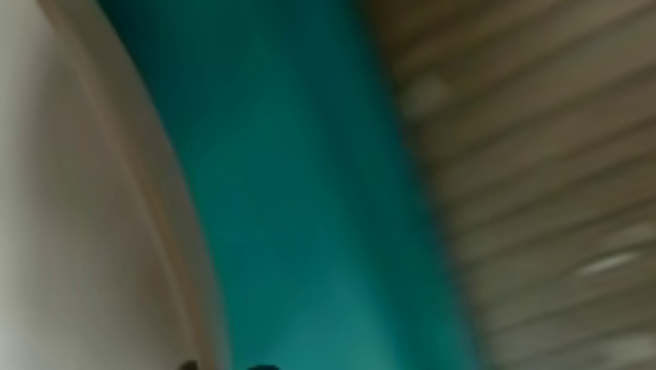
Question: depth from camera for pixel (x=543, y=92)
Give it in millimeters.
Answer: Roughly 163 mm.

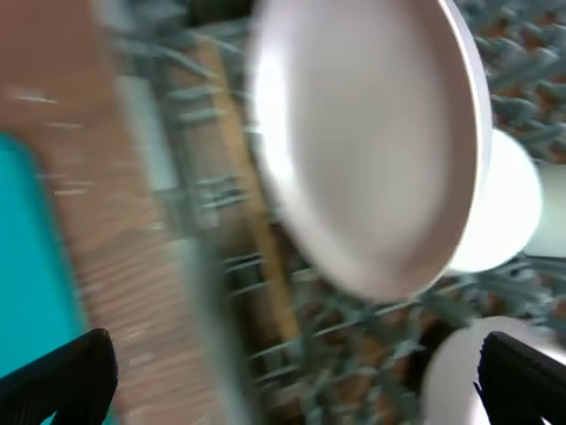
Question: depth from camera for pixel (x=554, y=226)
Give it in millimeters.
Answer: Roughly 264 mm.

